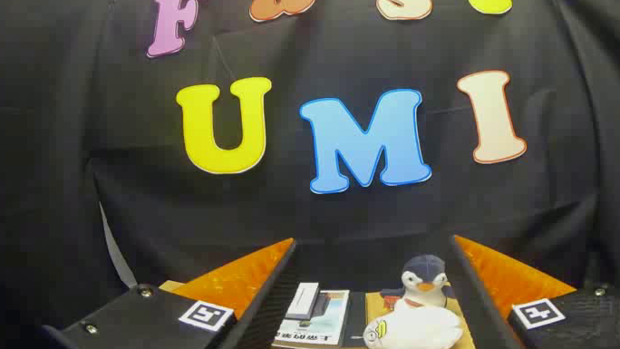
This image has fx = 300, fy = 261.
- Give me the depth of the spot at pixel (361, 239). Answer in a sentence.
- The camera is separated from the spot at pixel (361, 239) by 83.6 centimeters.
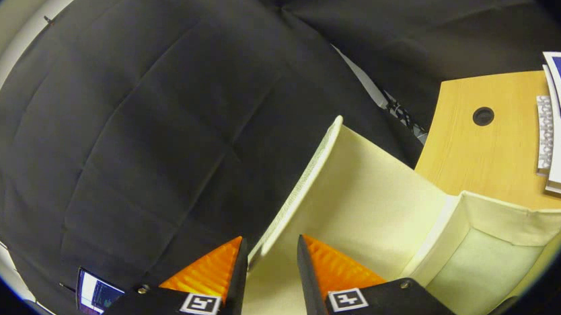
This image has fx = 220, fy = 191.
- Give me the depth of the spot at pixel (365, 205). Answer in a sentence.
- The camera is separated from the spot at pixel (365, 205) by 16.1 centimeters.
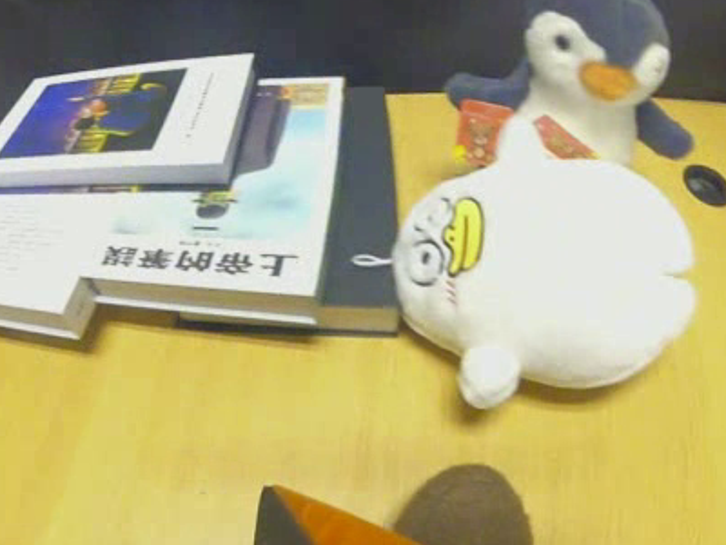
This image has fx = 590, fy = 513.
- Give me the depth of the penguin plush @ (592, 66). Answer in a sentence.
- The camera is separated from the penguin plush @ (592, 66) by 33.9 centimeters.
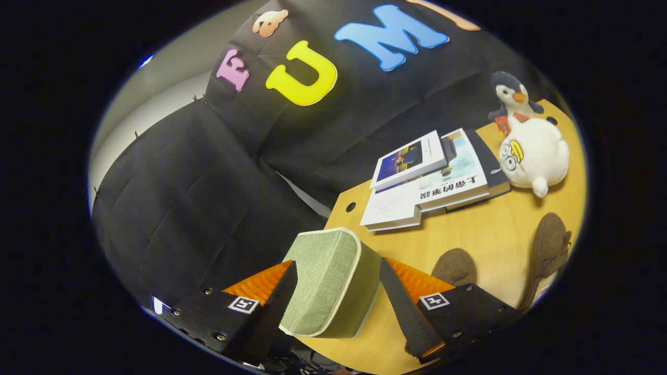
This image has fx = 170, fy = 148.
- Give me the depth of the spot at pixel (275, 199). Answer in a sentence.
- The camera is separated from the spot at pixel (275, 199) by 104.3 centimeters.
